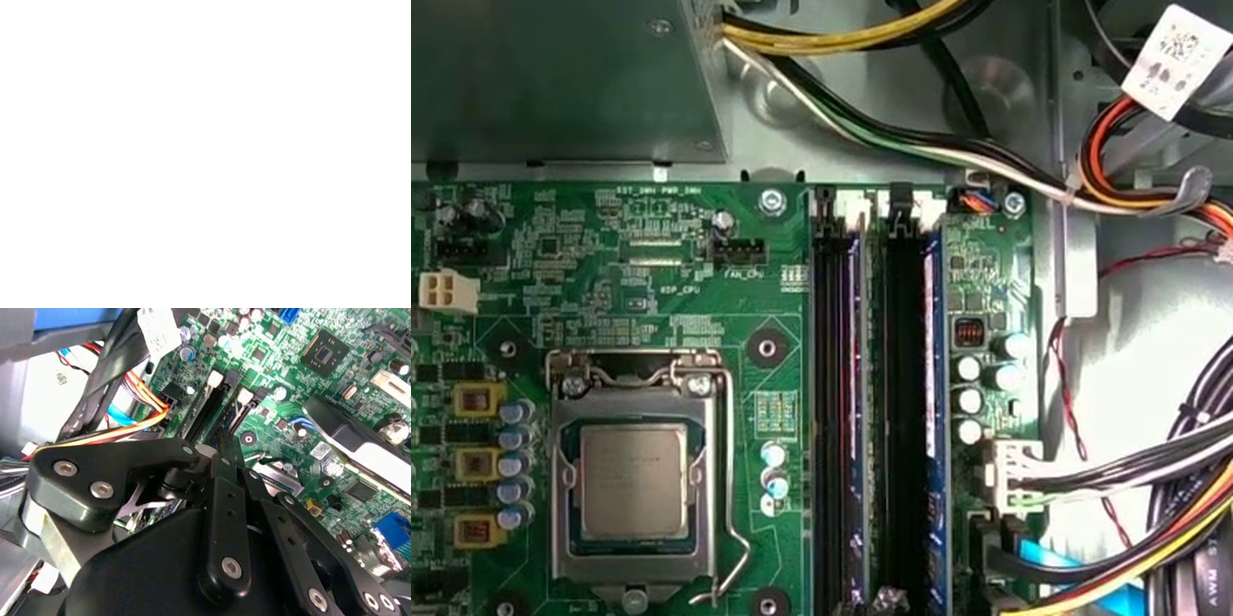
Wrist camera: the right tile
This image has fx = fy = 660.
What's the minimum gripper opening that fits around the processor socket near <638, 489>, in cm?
Close to 3.0 cm.
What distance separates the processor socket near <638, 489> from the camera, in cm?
It's about 18.5 cm away.
